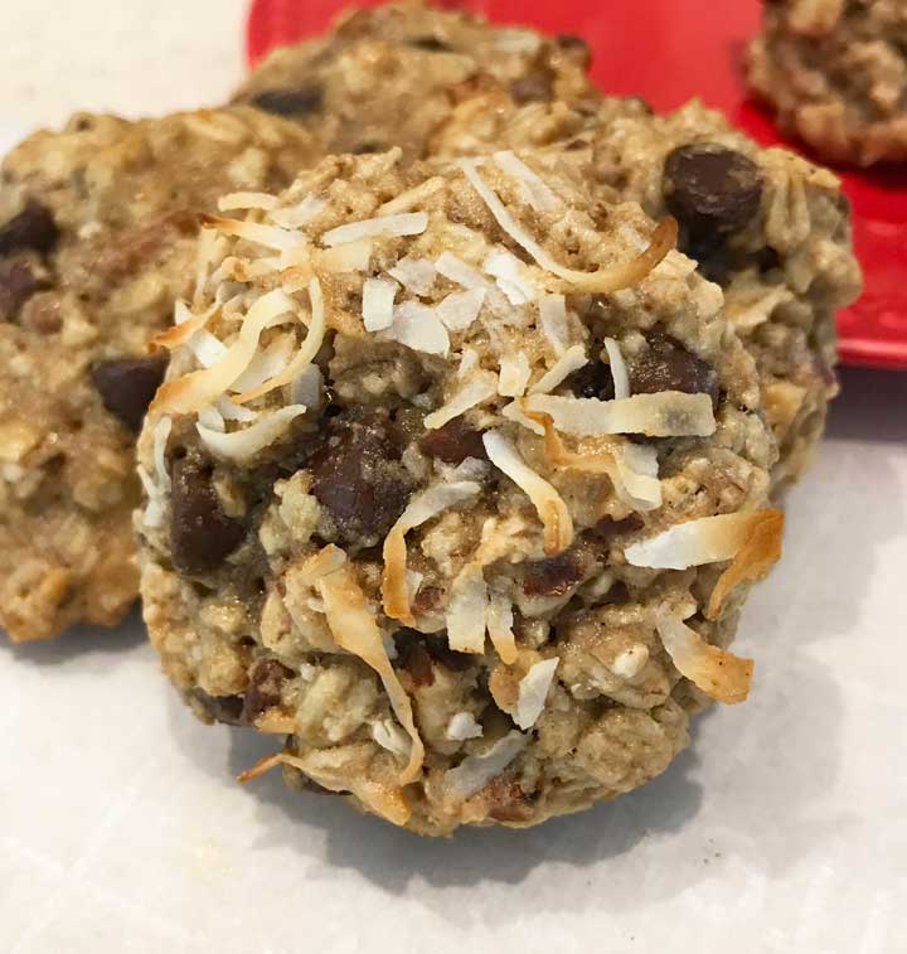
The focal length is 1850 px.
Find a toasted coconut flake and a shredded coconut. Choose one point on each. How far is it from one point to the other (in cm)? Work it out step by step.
Toasted coconut flake: pixel (369, 650), depth ~ 16.4 cm
Shredded coconut: pixel (629, 413), depth ~ 16.2 cm
Gap across the image ~ 3.1 cm
Depth gap = 16.4 - 16.2 = 0.2 cm
Straight-line distance = sqrt(gap across the image**2 + depth gap**2) = sqrt(3.1**2 + 0.2**2) = 3.1 cm
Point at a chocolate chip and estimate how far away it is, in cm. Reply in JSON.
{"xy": [360, 477], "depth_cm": 16.6}
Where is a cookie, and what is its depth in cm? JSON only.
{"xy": [454, 488], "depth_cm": 16.4}
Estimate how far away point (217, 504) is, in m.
0.173
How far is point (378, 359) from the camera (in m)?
0.169
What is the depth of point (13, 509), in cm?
19.7
